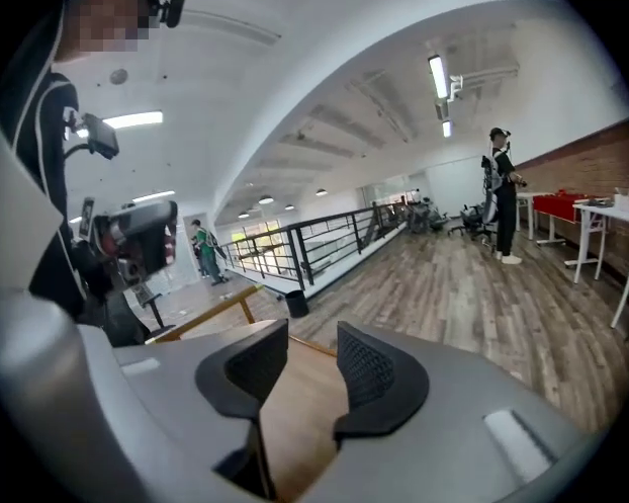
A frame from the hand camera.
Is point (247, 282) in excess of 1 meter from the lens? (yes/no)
yes

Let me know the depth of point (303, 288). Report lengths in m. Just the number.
2.02

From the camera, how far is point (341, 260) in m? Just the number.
2.93

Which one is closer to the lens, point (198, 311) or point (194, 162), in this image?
point (198, 311)

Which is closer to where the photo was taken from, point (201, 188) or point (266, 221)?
point (201, 188)

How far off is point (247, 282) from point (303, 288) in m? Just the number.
1.88

